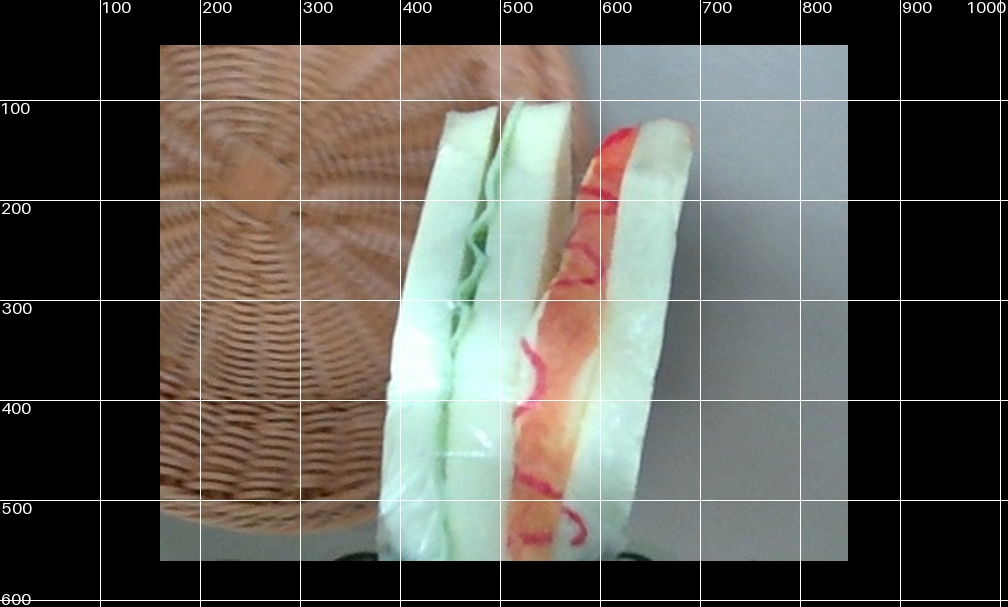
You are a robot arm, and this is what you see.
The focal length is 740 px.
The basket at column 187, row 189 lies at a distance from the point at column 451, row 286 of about 0.256 m.
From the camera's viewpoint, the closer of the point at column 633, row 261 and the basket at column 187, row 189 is the point at column 633, row 261.
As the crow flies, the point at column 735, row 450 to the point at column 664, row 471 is 0.036 m.
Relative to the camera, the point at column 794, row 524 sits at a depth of 0.345 m.
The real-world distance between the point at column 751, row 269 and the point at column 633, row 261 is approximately 0.206 m.
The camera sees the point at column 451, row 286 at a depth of 0.127 m.
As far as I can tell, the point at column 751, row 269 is 0.313 m from the camera.
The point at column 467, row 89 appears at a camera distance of 0.300 m.
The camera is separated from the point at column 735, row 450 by 0.340 m.
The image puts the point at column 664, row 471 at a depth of 0.350 m.
